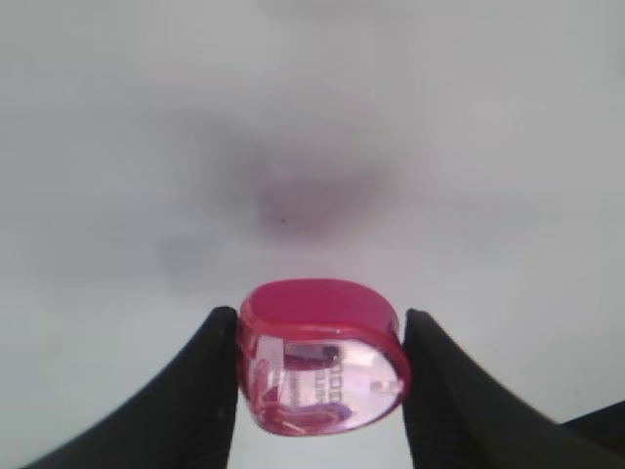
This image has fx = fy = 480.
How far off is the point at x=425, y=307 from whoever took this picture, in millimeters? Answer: ~151 millimeters.
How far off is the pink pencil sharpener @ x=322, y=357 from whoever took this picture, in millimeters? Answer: ~98 millimeters.
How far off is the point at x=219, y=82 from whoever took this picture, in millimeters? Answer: ~109 millimeters.
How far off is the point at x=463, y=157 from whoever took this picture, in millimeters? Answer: ~124 millimeters.
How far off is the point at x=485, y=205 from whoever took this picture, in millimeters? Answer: ~132 millimeters.
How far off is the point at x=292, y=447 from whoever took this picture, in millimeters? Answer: ~186 millimeters.
